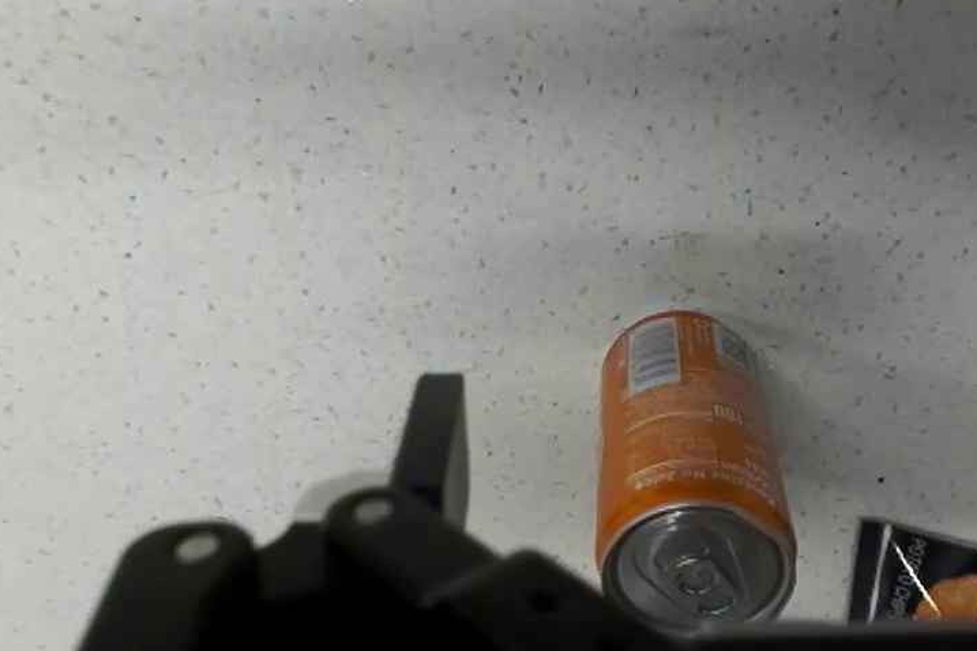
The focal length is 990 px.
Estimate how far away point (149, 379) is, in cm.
37.8
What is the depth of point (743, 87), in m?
0.313
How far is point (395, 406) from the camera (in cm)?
37.9
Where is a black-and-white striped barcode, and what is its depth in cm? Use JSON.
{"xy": [654, 350], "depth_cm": 33.0}
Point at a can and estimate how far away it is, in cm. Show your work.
Pixel: (696, 541)
Edges: (600, 470), (777, 470)
Size in pixels = 777 - 600 = 177 px
Actual size: about 5.1 cm
Distance from the camera = focal length * actual size / size in pixels = 990 * 5.1 / 177 = 28.5 cm
